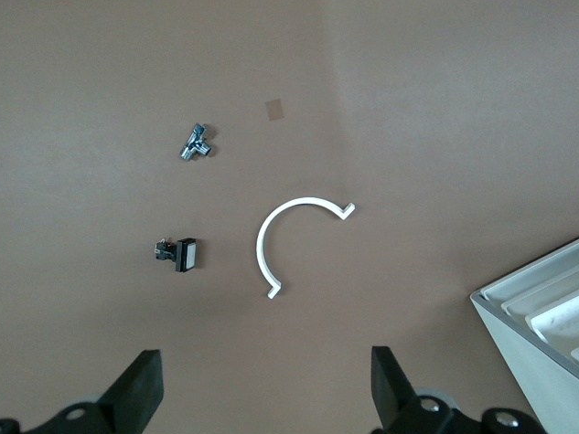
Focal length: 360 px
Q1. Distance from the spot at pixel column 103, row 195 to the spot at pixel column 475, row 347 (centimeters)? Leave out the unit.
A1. 66.4

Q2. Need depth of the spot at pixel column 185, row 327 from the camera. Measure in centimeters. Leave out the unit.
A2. 60.1

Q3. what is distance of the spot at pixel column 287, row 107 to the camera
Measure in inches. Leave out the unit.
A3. 21.7

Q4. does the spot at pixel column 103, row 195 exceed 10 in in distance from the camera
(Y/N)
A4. Y

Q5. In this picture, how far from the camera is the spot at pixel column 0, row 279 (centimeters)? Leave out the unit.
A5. 60.6

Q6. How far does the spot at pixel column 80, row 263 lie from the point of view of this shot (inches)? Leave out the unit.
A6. 23.5

